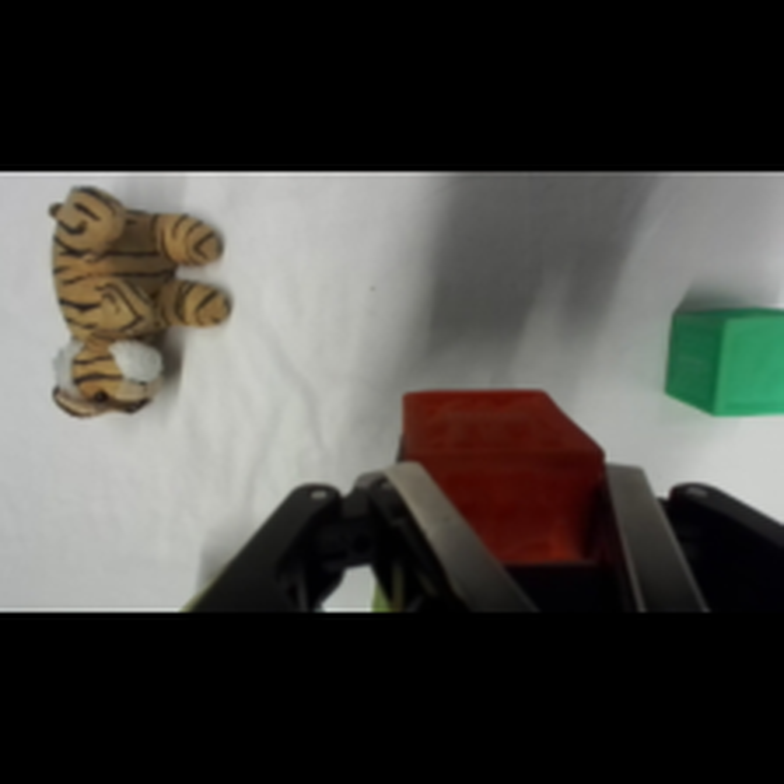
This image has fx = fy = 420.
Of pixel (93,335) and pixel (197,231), pixel (93,335) is higher.
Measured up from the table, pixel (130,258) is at 1.6 inches.
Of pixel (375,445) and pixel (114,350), pixel (114,350) is higher.
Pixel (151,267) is 1.0 inches above the table.
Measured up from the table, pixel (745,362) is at 2.0 inches.
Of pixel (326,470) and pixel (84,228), pixel (84,228) is higher.
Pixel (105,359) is 2.1 inches above the table.
